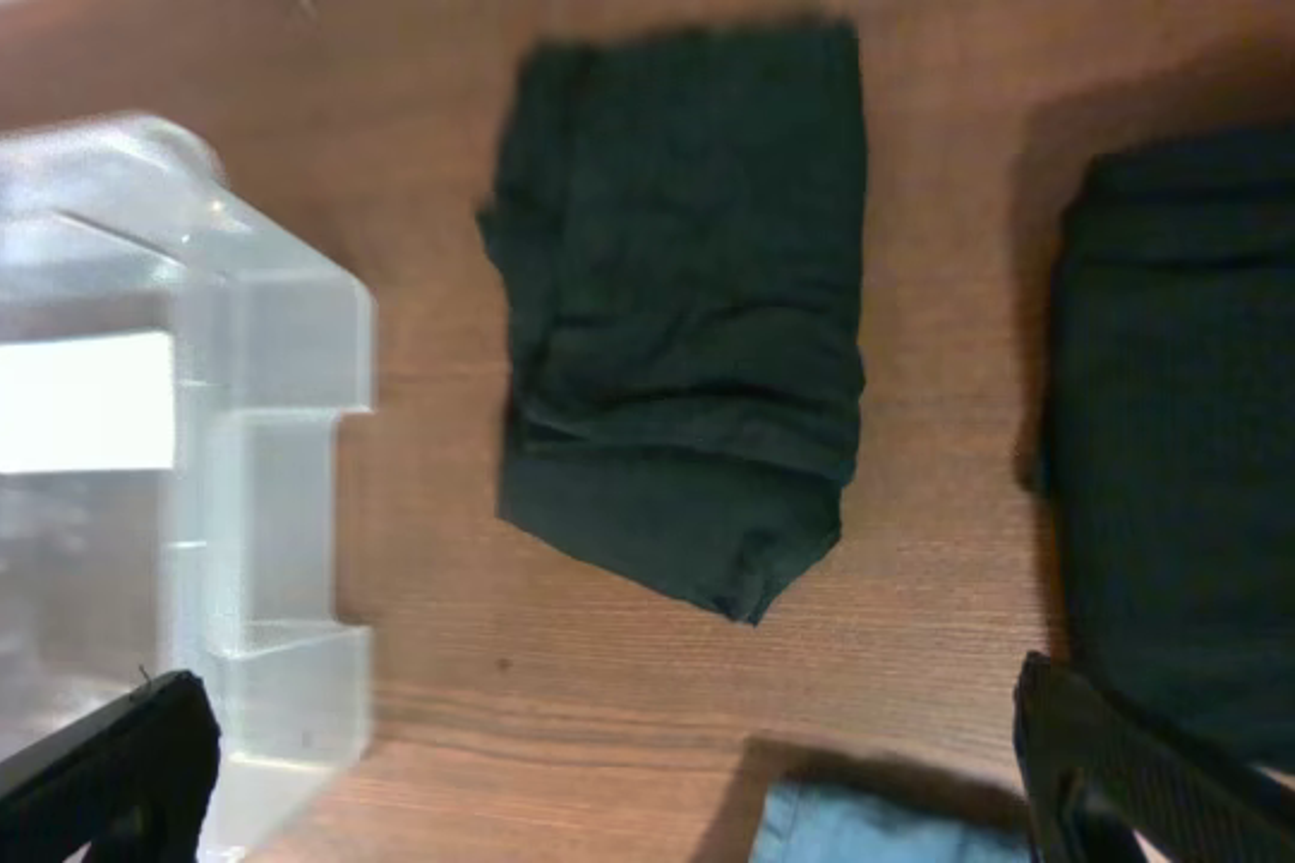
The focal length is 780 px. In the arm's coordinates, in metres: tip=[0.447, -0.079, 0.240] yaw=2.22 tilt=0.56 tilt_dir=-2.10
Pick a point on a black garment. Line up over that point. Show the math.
Black garment: at (672, 216)
Spot straight below the gripper: (720, 563)
Offset right in the picture: about -0.018 m
Offset up in the picture: about 0.144 m
Picture right, in the arm's axes = (cos(yaw), sin(yaw)) = (cos(2.22), sin(2.22)) = (-0.605, 0.797)
Picture up, in the arm's axes = (-sin(yaw), cos(yaw)) = (-0.797, -0.605)
Move = offset right * picture right + offset up * picture up = -0.018 * (-0.605, 0.797) + 0.144 * (-0.797, -0.605) = (-0.104, -0.101) m
Goal = tip + move = (0.447, -0.079) + (-0.104, -0.101) = (0.343, -0.180) m
Length of the move = sqrt((-0.104)^2 + (-0.101)^2) = 0.145 m
Already lined up (within 0.02 m)? 0.145 >= 0.02, so no
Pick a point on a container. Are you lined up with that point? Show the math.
Container: at (97, 344)
Spot straight below the gripper: (720, 563)
Offset right in the picture: about -0.339 m
Offset up in the picture: about 0.111 m
Picture right, in the arm's axes = (cos(yaw), sin(yaw)) = (cos(2.22), sin(2.22)) = (-0.605, 0.797)
Picture up, in the arm's axes = (-sin(yaw), cos(yaw)) = (-0.797, -0.605)
Move = offset right * picture right + offset up * picture up = -0.339 * (-0.605, 0.797) + 0.111 * (-0.797, -0.605) = (0.117, -0.337) m
Goal = tip + move = (0.447, -0.079) + (0.117, -0.337) = (0.564, -0.416) m
Length of the move = sqrt(0.117^2 + (-0.337)^2) = 0.357 m
Lined up (within 0.02 m)? 0.357 >= 0.02, so no
